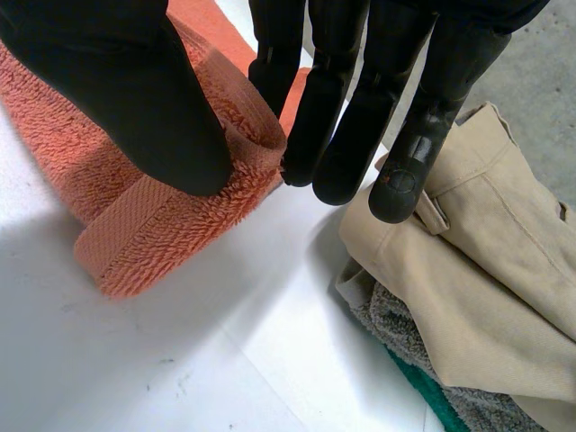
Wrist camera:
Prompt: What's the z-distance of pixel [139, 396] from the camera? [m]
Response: 0.137 m

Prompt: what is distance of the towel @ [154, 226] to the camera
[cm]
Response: 12.5 cm

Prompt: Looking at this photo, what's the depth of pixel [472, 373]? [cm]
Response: 17.5 cm

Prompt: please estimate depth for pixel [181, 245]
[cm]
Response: 12.8 cm

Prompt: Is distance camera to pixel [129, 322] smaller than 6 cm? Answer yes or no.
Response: No

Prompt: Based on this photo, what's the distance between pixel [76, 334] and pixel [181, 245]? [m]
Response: 0.055 m

